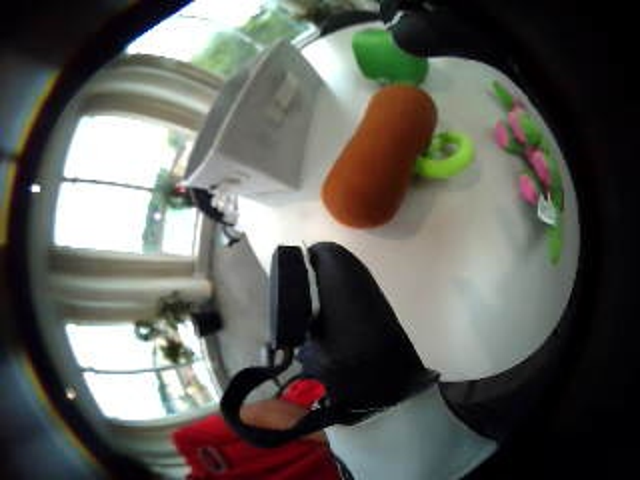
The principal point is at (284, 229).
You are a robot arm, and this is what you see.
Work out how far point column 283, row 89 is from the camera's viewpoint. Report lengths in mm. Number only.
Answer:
207
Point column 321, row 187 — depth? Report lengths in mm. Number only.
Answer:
230
